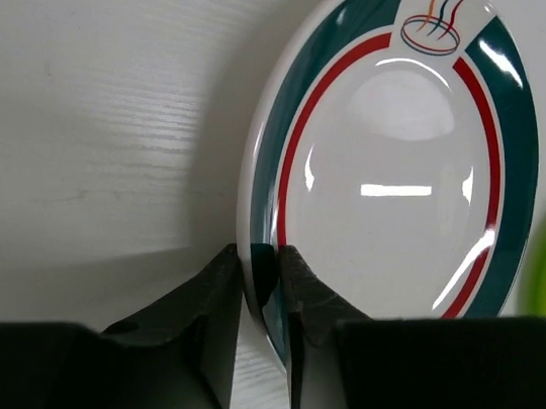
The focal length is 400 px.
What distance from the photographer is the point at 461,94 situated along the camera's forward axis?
198mm

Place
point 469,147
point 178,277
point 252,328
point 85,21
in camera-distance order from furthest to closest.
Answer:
point 469,147 → point 252,328 → point 178,277 → point 85,21

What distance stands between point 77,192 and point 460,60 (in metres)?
0.178

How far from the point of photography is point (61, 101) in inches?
4.34

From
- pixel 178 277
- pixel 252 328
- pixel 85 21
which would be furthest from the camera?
pixel 252 328

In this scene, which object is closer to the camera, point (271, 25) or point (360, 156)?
point (271, 25)

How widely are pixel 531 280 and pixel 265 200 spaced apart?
25.3cm

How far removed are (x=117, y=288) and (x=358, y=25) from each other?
0.427 ft

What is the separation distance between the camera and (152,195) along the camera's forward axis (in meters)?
0.128

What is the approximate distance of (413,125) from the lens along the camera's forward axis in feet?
0.609

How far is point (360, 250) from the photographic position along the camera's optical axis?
181 millimetres

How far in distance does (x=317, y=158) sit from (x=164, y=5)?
77 millimetres

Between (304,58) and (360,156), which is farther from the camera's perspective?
(360,156)

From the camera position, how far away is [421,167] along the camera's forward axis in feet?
0.636

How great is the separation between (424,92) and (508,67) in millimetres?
55

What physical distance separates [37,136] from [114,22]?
0.040 meters

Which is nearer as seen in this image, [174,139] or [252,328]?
[174,139]

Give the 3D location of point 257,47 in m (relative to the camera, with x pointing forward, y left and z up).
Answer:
(0.142, 0.006, 0.056)

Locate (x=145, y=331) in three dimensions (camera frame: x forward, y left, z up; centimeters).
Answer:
(7.0, 2.3, -2.3)

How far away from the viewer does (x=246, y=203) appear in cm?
14.0

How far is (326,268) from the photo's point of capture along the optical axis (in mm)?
171

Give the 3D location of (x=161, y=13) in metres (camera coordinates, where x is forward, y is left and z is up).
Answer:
(0.122, 0.035, 0.059)

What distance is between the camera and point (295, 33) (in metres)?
0.149
